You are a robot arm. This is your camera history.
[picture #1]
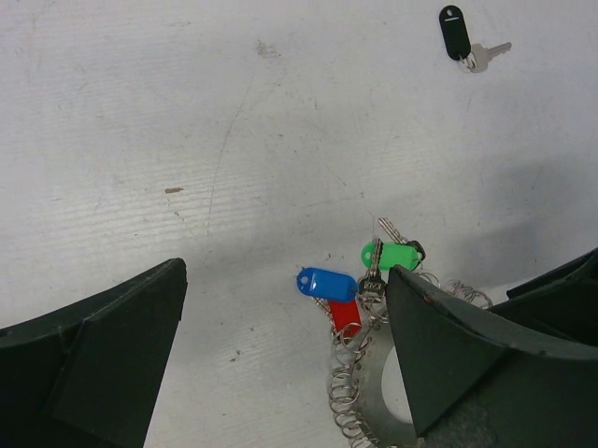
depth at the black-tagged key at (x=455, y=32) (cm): 32.4
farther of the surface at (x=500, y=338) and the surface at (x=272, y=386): surface at (x=272, y=386)
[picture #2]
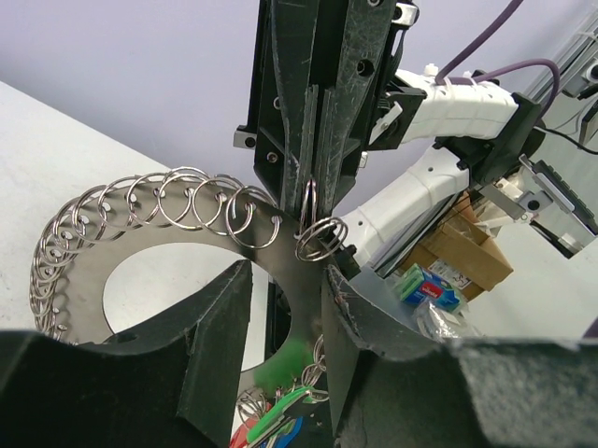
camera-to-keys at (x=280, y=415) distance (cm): 17.3
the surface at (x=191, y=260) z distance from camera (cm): 53.8
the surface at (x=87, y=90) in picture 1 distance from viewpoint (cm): 25.3
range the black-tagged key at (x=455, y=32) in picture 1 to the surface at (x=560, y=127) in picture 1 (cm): 14.2
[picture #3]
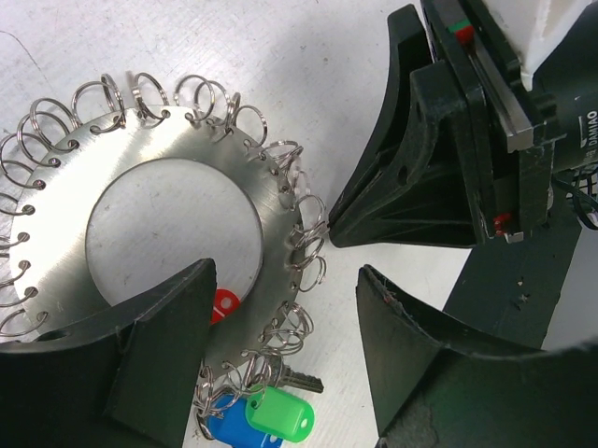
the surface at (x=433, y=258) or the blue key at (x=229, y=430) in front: blue key at (x=229, y=430)
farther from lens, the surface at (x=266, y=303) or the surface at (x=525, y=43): surface at (x=266, y=303)
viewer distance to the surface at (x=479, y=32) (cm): 12.0
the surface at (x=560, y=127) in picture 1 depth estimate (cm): 35.4
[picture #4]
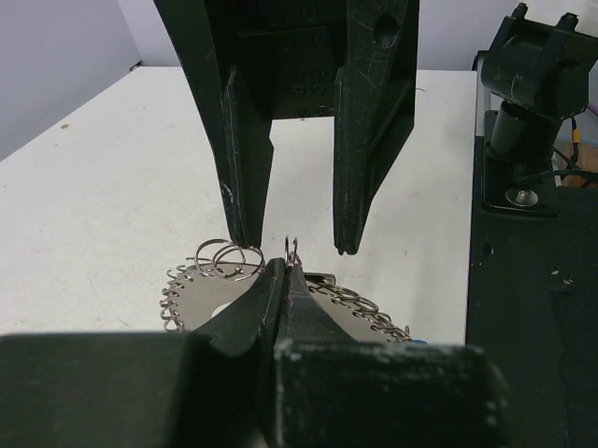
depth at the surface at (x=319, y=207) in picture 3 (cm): 23.0
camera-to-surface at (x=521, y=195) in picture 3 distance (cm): 13.3
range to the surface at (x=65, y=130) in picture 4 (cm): 64.2
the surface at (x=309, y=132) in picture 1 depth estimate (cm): 29.2
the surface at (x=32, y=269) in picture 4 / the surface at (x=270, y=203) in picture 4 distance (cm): 27.5
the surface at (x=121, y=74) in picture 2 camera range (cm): 66.6
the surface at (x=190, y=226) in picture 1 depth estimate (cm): 26.8
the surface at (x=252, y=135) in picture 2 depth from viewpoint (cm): 21.6
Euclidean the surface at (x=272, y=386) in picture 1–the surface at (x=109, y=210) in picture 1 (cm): 17.6
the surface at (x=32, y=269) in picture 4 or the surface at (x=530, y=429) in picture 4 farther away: surface at (x=32, y=269) in picture 4
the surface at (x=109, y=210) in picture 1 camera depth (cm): 25.5
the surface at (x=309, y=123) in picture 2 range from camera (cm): 15.9
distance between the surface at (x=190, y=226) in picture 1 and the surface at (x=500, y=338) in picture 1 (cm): 22.8
